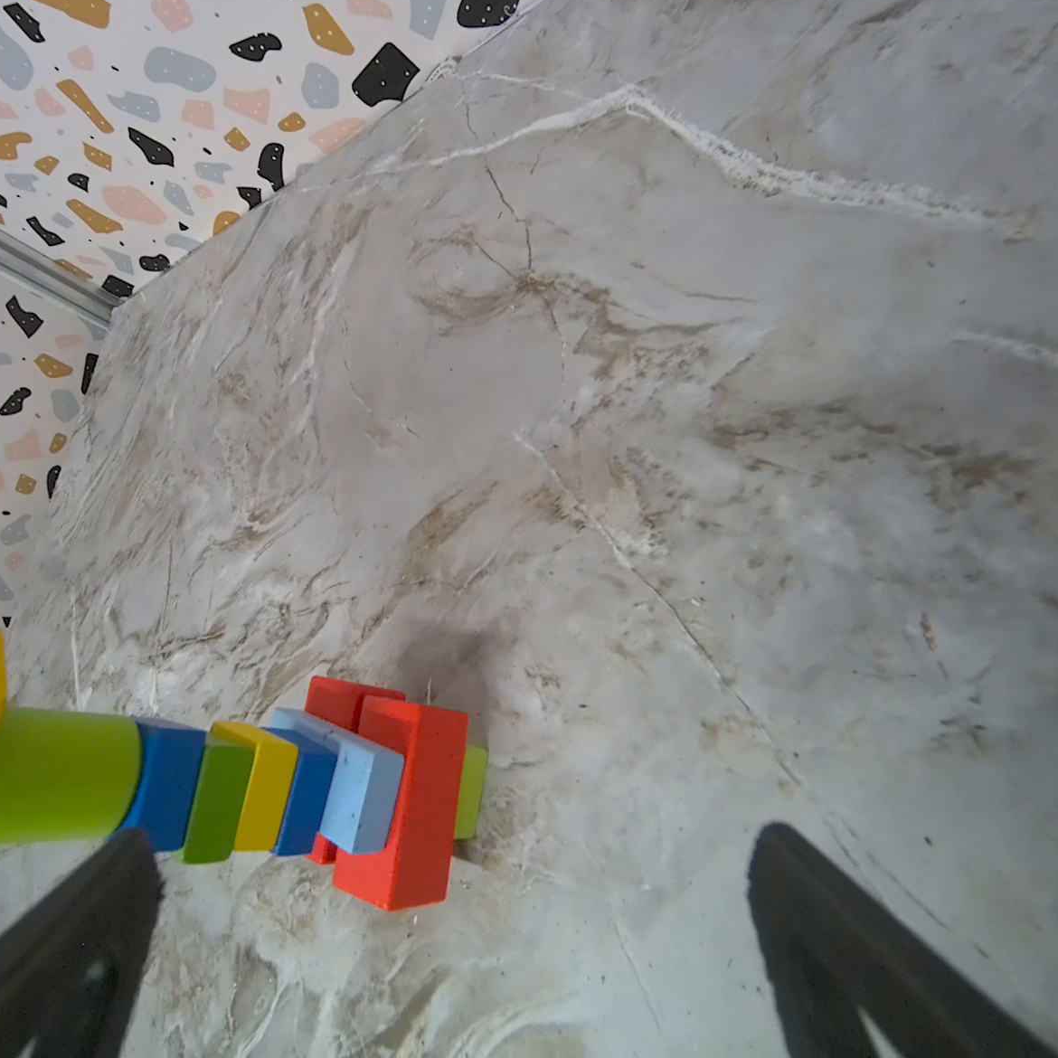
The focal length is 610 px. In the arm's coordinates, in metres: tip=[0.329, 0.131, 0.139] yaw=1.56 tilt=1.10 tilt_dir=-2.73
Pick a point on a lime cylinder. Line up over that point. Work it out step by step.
Lime cylinder: at (41, 776)
Spot straight below the gripper: (713, 854)
Gap right in the picture ~ -0.106 m
Gap up in the picture ~ 0.016 m
Picture right, in the arm's axes = (cos(yaw), sin(yaw)) = (cos(1.56), sin(1.56)) = (0.011, 1.000)
Picture up, in the arm's axes = (-sin(yaw), cos(yaw)) = (-1.000, 0.011)
Move = gap right * picture right + gap up * picture up = -0.106 * (0.011, 1.000) + 0.016 * (-1.000, 0.011) = (-0.017, -0.106) m
Target = tip + move = (0.329, 0.131) + (-0.017, -0.106) = (0.312, 0.025) m
Length of the move = sqrt((-0.017)**2 + (-0.106)**2) = 0.107 m
Lined up to begin with (within 0.02 m)? 0.107 >= 0.02, so no
